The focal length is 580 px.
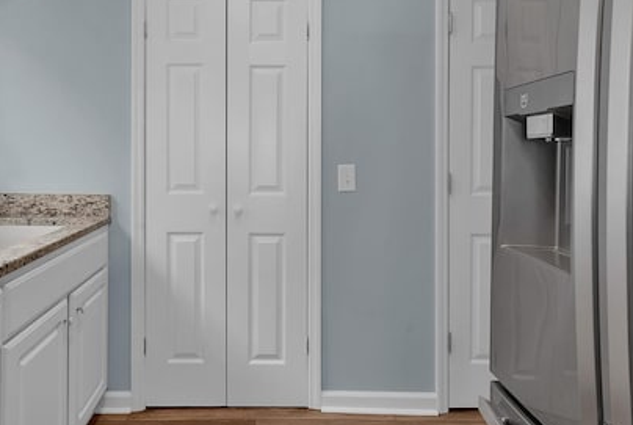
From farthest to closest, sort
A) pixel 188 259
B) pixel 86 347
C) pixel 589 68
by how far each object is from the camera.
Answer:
pixel 188 259
pixel 86 347
pixel 589 68

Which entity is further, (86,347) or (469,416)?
(469,416)

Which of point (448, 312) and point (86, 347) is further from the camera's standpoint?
point (448, 312)

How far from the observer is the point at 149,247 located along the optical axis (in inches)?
109

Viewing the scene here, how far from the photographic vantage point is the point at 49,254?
187 cm

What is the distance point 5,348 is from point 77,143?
1.38m

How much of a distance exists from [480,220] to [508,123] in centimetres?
186

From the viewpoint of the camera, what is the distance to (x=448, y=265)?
2.92 meters

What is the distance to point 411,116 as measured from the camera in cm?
285

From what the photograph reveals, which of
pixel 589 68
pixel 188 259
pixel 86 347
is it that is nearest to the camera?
pixel 589 68

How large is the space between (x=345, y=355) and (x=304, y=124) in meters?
1.13

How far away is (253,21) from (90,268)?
4.50ft

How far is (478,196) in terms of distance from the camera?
9.54 ft

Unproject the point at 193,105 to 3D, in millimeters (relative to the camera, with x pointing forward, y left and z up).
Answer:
(2727, 592, 513)

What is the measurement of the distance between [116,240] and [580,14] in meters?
2.38

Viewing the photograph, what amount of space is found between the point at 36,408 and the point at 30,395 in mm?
81

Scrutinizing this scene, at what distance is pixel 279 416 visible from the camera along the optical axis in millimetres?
2826

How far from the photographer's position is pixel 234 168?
9.13 ft

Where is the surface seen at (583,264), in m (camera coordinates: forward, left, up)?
(0.79, -0.33, -0.06)

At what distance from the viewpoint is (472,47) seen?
2839mm

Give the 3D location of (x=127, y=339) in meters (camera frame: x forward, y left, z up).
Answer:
(2.79, 0.92, -0.61)

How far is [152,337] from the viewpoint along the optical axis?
2802mm

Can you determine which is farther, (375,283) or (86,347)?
(375,283)
